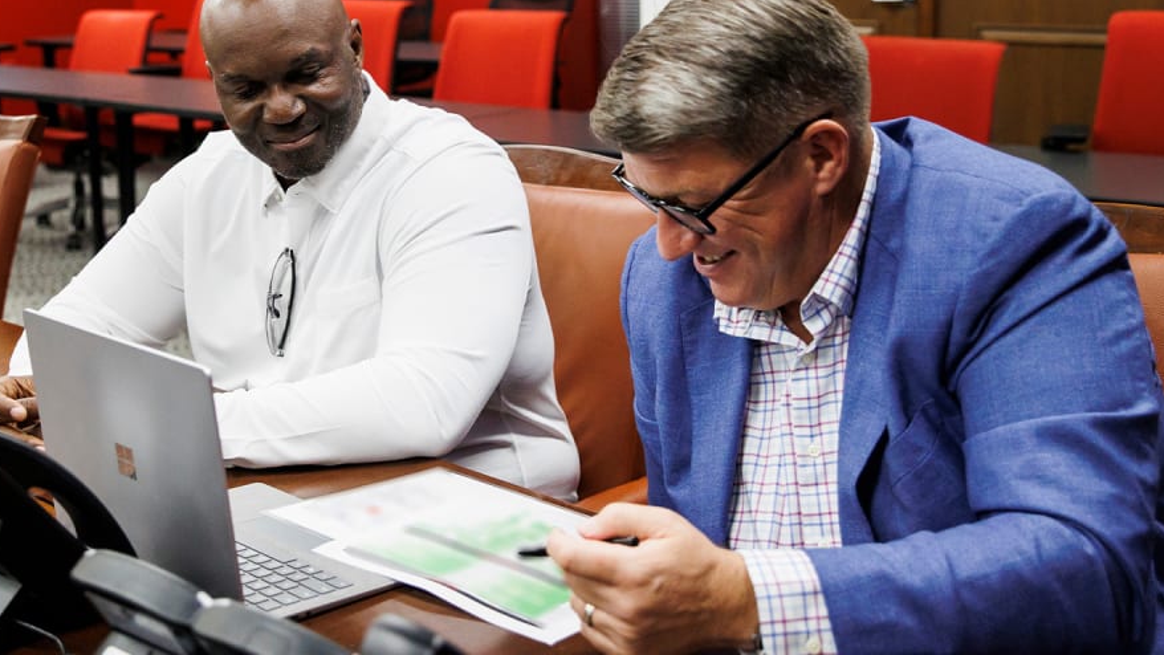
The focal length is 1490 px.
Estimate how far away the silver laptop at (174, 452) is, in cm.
126.3
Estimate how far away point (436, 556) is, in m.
1.37
